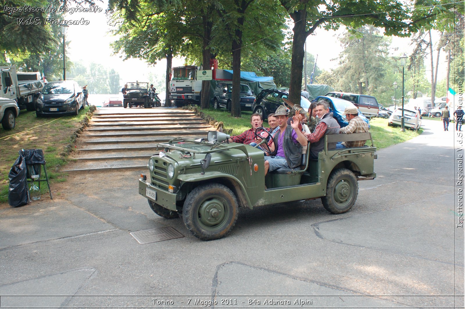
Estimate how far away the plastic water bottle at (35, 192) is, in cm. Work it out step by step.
Edges: (33, 182), (35, 200)
Actual size ≈ 39.1 cm
Size in the image = √((35 - 33)² + (200 - 182)²) = 18 px
Focal length ≈ 350 px
Distance = focal length × actual size / size in the image = 350 × 39.1 / 18 = 760.3 cm
